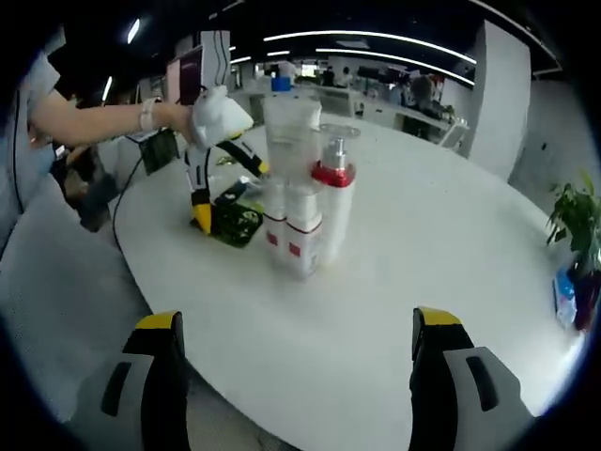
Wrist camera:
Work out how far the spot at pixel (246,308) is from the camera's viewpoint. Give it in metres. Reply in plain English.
Along the camera's viewing axis, the spot at pixel (246,308) is 0.204 m out.

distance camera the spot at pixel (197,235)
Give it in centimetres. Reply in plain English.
From the viewpoint of this photo, the spot at pixel (197,235) is 28.8 cm away.

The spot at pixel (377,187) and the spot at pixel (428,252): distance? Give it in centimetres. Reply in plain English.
The direct distance between the spot at pixel (377,187) and the spot at pixel (428,252) works out to 19.1 cm.

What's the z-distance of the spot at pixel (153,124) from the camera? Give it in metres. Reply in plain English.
Looking through the camera, the spot at pixel (153,124) is about 0.211 m away.

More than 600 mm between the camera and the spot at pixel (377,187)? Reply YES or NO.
NO.

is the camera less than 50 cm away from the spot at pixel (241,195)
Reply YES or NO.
YES.

